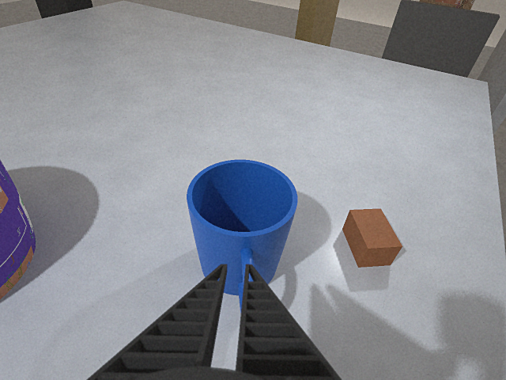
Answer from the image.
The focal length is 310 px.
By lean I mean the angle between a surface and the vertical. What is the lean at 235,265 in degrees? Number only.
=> 4
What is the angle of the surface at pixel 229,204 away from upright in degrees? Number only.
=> 4
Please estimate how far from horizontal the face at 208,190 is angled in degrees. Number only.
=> 87
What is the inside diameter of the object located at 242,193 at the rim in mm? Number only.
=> 85
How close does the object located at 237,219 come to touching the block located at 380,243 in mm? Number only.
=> 84
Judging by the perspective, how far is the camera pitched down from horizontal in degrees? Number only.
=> 43
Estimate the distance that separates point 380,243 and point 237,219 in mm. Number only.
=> 151
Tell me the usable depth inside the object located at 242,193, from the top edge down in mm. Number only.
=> 97
